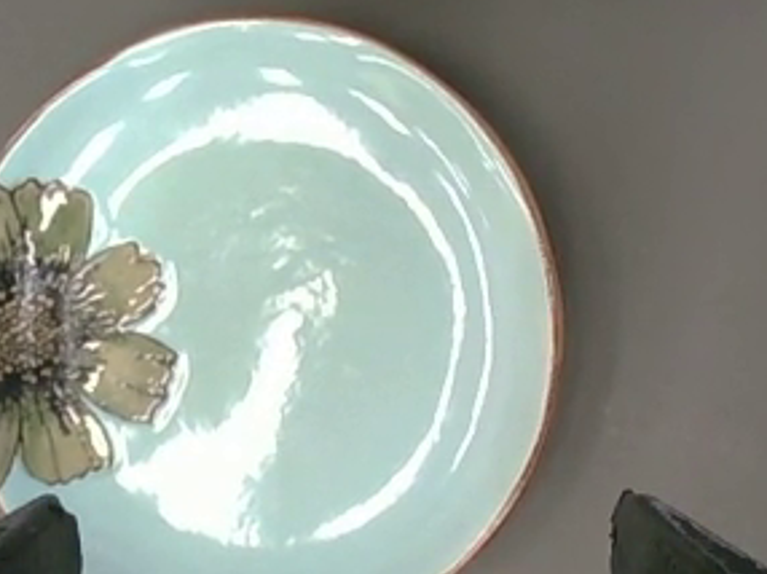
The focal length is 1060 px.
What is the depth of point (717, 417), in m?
0.331
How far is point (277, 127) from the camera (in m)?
0.334
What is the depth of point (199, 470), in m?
0.349
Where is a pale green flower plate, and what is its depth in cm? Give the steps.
Position in the image: (253, 317)
Endpoints: (52, 100), (462, 561)
Apparent span = sqrt((462 - 52)^2 + (561 - 100)^2) = 617 px
True span ≈ 19.4 cm
Depth = focal length * true span / apparent span = 1060 * 19.4 / 617 = 33.3 cm
